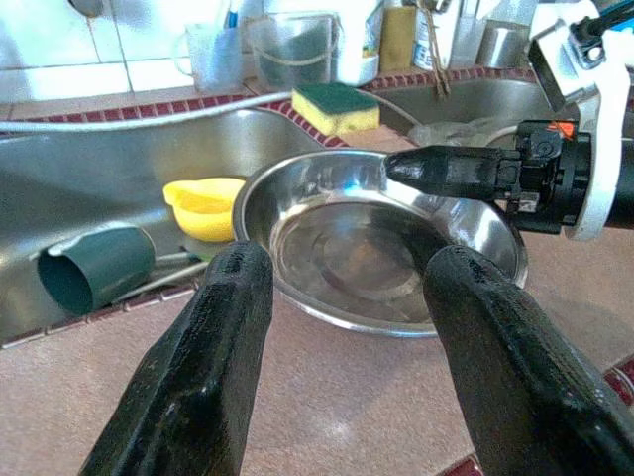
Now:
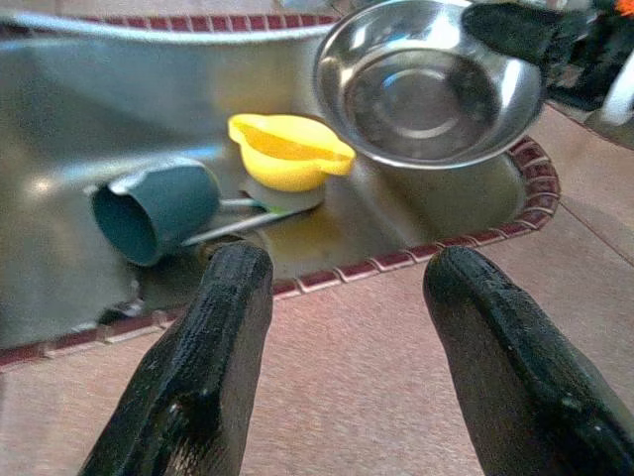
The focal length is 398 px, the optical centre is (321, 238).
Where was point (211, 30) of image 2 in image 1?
[139, 116]
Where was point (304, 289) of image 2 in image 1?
[169, 297]
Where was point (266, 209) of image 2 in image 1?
[201, 259]
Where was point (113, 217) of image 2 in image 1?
[55, 278]
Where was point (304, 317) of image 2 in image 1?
[164, 317]
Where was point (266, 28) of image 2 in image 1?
[187, 110]
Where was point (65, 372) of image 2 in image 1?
out of view
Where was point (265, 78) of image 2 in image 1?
[192, 150]
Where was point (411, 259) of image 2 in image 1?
hidden
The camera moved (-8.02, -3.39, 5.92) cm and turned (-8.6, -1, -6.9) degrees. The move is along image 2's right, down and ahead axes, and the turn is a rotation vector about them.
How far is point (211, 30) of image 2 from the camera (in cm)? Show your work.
In image 1: (139, 116)
Lens distortion: small
Corrected for the turn = (139, 116) rotated by (8.6, 1, 6.9) degrees = (156, 26)
Disparity in x = 156 - 211 = -55 px
Pixels from centre = 156 - 321 = -165 px
Depth = (focal length * move right - pixels from centre * move ahead) / disparity = (398 * (-8.02) - (-165) * 5.92) / (-55) = (-3191.96 - (-976.8)) / (-55) = -2215.16 / (-55) = 40.3 cm
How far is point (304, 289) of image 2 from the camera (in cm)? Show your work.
In image 1: (169, 297)
Lens distortion: small
Corrected for the turn = (169, 297) rotated by (8.6, 1, 6.9) degrees = (176, 219)
Disparity in x = 176 - 304 = -128 px
Pixels from centre = 176 - 321 = -145 px
Depth = (focal length * move right - pixels from centre * move ahead) / disparity = (398 * (-8.02) - (-145) * 5.92) / (-128) = (-3191.96 - (-858.4)) / (-128) = -2333.56 / (-128) = 18.2 cm
